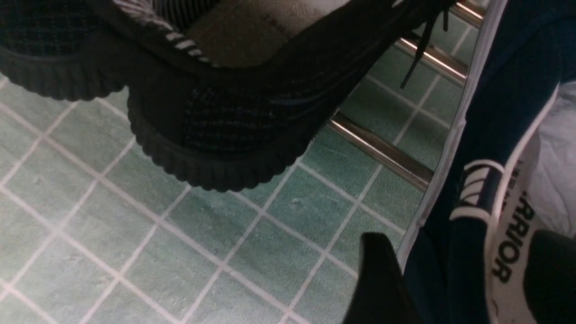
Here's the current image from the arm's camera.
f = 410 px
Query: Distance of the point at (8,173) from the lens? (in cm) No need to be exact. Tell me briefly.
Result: Depth: 26cm.
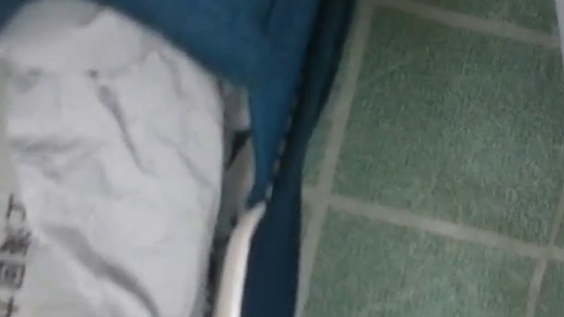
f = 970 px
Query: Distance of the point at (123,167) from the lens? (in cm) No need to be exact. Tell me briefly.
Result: Depth: 16cm.
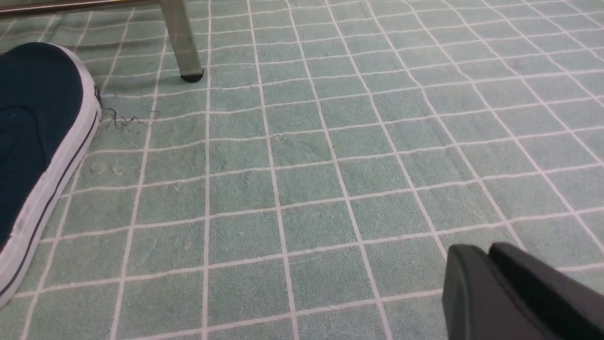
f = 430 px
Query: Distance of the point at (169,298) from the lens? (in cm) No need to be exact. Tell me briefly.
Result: Depth: 24cm.
